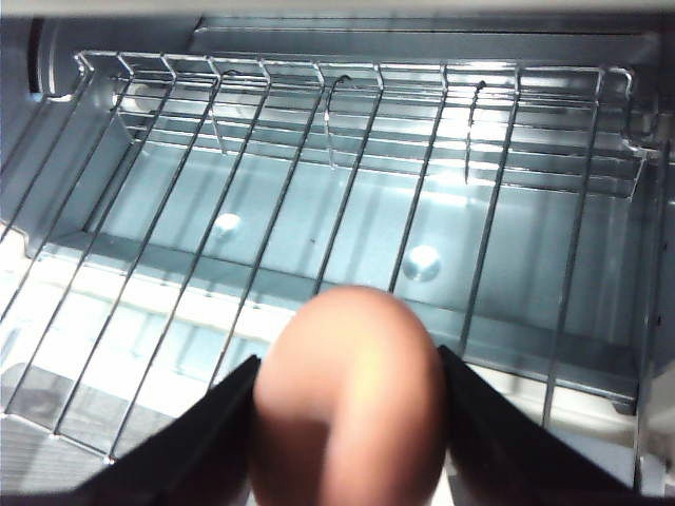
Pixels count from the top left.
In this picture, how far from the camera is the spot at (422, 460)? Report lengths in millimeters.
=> 86 mm
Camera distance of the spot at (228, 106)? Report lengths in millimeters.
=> 281 mm
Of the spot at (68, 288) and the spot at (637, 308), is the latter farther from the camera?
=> nope
